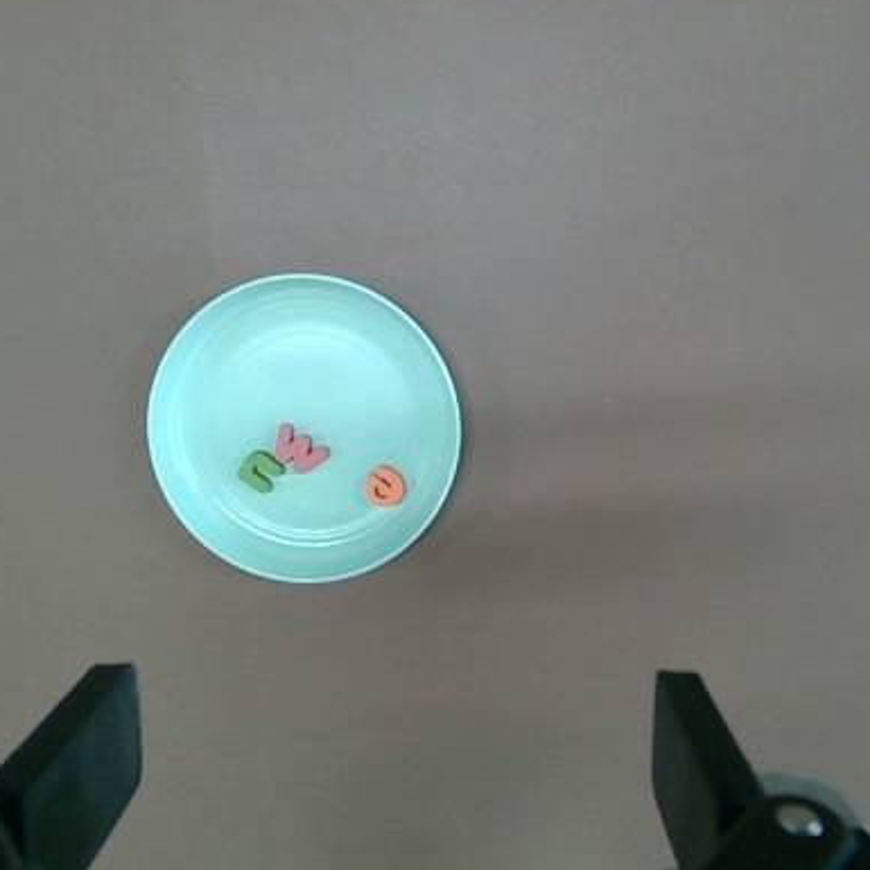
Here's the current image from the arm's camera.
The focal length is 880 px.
The TCP, moving up or down in the tool frame to center on the green plate seen at x=276, y=333, needs to go 0.036 m up.
Measured against the claw, the green plate seen at x=276, y=333 lies left.
The remaining forward travel before the fingers are even with the green plate seen at x=276, y=333 is 0.411 m.
